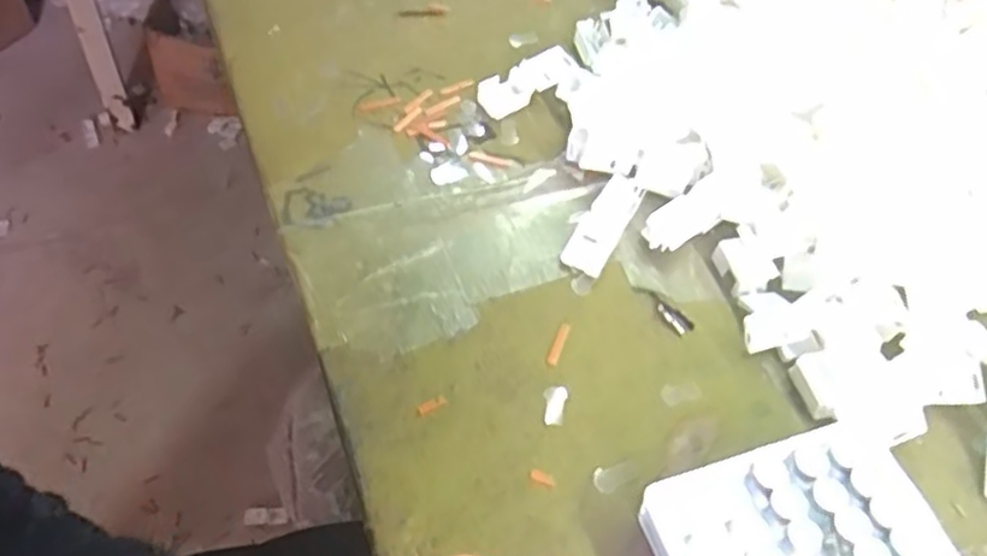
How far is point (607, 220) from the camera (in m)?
0.379
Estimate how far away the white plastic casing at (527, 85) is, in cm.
43.2
